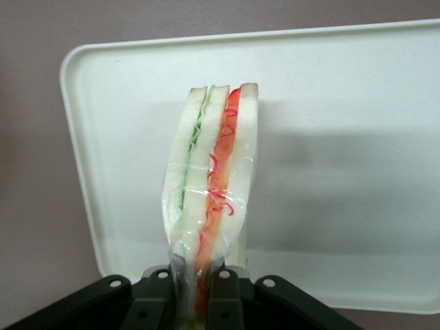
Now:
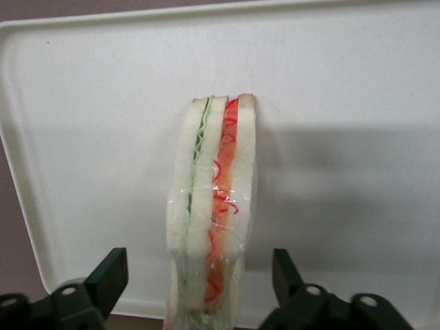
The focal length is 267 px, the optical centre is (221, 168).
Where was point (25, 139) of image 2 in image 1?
[91, 142]
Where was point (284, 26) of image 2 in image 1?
[320, 48]
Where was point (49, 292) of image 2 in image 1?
[104, 276]
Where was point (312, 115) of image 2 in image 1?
[341, 120]
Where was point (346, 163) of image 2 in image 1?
[369, 160]
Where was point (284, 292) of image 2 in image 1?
on the gripper
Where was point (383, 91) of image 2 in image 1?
[400, 100]
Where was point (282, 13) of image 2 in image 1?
[318, 37]
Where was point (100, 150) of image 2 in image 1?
[157, 151]
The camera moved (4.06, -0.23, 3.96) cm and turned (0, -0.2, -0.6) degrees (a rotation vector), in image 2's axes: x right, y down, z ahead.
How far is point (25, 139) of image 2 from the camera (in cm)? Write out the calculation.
Same point in image 1: (91, 142)
Lens distortion: small
With the camera's turn undone = (91, 142) rotated by (0, 0.2, 0.6) degrees = (92, 141)
Shift in x = 92 − 25 = 67 px
Pixels from centre = 92 − 221 = -129 px
Depth = (focal length × move right − pixels from centre × move ahead) / shift = (267 × 4.06 − (-129) × 3.96) / 67 = (1084.02 − (-510.84)) / 67 = 1594.86 / 67 = 23.8 cm
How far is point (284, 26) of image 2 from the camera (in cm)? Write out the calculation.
Same point in image 1: (320, 48)
Lens distortion: small
With the camera's turn undone = (320, 48) rotated by (0, 0.2, 0.6) degrees = (322, 49)
Shift in x = 322 − 284 = 38 px
Pixels from centre = 322 − 221 = 101 px
Depth = (focal length × move right − pixels from centre × move ahead) / shift = (267 × 4.06 − 101 × 3.96) / 38 = (1084.02 − 399.96) / 38 = 684.06 / 38 = 18.0 cm
